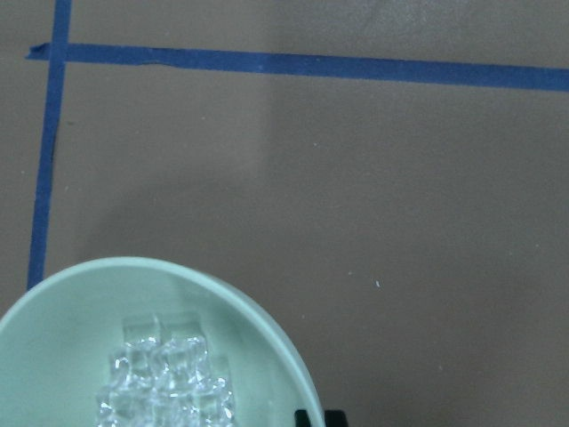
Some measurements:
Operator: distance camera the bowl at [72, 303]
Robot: approximately 18.5 cm
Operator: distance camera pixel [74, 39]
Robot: approximately 22.0 cm
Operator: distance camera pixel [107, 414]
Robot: approximately 19.5 cm
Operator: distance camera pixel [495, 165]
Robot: approximately 18.8 cm
